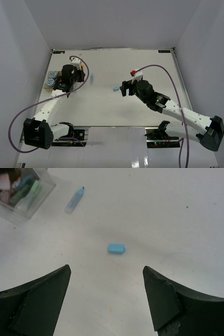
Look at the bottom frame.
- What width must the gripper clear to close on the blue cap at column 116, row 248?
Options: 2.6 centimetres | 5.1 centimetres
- 2.6 centimetres
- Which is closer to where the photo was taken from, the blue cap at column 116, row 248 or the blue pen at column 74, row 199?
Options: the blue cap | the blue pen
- the blue cap
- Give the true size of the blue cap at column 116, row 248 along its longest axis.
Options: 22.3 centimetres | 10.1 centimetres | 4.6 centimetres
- 4.6 centimetres
